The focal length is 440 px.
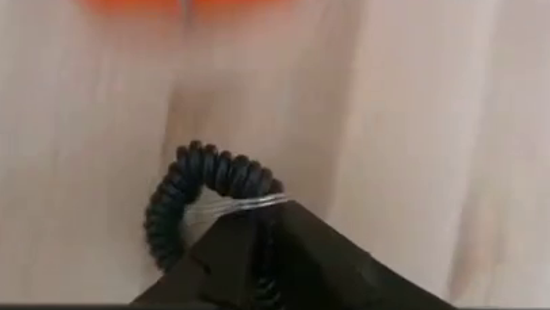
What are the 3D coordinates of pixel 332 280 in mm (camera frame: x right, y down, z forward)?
(8, 19, 69)

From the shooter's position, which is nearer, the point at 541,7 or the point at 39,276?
the point at 39,276

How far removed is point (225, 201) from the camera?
4.41 inches

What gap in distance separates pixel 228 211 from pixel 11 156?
63 mm

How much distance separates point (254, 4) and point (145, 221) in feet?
0.218

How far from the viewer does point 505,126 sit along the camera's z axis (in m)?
0.140

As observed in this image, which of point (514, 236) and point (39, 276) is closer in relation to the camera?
point (39, 276)

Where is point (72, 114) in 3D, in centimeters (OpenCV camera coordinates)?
(-5.5, -1.1, 11.4)

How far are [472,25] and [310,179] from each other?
0.067m

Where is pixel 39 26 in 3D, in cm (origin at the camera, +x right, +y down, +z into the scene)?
(-6.3, -3.5, 11.1)

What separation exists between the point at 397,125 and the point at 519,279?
63 mm

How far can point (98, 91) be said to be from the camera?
11.5 cm

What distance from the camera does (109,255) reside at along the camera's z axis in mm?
118

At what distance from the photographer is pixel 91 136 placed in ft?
0.379

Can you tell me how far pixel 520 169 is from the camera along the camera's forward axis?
142 mm

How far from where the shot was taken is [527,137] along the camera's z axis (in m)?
0.142

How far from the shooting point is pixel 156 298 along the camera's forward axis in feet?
0.195

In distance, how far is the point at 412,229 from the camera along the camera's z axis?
0.136m

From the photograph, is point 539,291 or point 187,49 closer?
point 187,49

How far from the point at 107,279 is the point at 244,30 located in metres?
0.079
